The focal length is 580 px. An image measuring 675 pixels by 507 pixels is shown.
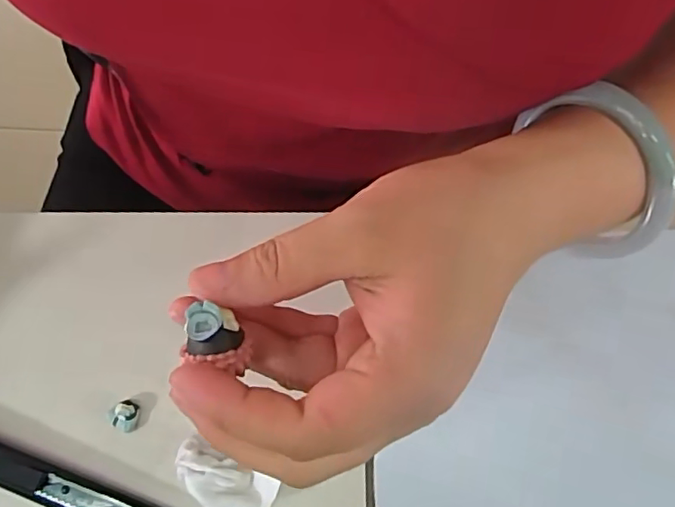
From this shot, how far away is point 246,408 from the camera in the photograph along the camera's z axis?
14.4 cm

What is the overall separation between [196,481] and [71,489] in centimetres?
5.1

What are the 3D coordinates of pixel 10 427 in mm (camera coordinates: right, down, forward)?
(-131, 70, 219)

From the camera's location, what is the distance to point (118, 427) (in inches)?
8.74

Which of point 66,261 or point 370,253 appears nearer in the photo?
point 370,253

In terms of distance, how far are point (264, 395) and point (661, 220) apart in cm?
14.7

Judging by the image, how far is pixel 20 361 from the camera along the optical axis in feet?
0.757

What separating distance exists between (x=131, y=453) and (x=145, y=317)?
0.056m

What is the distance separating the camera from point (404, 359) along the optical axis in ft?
0.481

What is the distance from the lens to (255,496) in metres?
0.214

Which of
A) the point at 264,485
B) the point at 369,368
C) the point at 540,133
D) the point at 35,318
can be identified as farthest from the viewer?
the point at 35,318

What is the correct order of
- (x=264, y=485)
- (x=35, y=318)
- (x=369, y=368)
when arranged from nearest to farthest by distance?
(x=369, y=368) < (x=264, y=485) < (x=35, y=318)

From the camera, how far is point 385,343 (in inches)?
5.87

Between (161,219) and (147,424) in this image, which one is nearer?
(147,424)

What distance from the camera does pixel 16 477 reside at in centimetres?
20.9

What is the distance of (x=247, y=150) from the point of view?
28.8 cm

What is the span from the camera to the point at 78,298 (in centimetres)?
24.2

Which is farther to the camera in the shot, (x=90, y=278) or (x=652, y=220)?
(x=90, y=278)

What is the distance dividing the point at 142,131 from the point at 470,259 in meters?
0.263

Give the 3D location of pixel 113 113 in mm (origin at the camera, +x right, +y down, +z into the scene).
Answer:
(-151, -93, 379)

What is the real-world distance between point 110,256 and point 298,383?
0.394ft

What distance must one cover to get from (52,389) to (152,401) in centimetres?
4.2

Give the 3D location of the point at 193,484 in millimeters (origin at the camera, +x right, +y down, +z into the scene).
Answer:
(-54, 85, 206)
